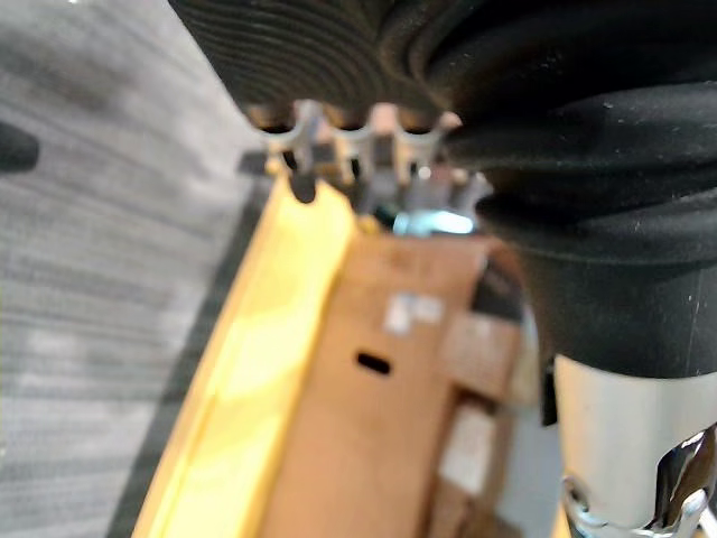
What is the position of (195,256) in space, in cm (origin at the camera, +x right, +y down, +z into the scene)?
(-32.3, -4.6, 63.4)

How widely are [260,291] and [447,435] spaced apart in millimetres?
345

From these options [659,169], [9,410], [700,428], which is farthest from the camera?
[9,410]

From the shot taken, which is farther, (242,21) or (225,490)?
(225,490)

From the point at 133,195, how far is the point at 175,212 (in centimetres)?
6.5

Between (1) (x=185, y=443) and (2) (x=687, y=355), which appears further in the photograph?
(1) (x=185, y=443)

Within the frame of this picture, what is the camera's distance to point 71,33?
46.8 centimetres

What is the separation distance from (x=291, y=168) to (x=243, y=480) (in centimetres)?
58.3

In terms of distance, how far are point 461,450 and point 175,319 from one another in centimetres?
52.9

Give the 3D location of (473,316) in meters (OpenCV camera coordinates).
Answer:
(0.130, 0.045, 0.422)

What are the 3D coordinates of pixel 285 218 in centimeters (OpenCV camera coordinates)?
(-13.6, -10.1, 54.9)

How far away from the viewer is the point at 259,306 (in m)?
0.537

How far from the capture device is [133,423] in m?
0.593

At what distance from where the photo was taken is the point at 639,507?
0.095 m

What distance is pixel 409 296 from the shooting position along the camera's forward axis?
0.521 meters

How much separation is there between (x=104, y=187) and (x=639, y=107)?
0.661 m

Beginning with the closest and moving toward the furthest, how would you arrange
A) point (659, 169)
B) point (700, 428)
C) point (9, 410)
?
point (659, 169) → point (700, 428) → point (9, 410)

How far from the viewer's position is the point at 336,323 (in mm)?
591

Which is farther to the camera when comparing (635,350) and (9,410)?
(9,410)

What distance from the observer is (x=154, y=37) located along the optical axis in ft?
1.767

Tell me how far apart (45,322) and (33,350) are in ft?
0.137

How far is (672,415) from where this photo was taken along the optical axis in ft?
0.221

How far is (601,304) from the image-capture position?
0.207 ft
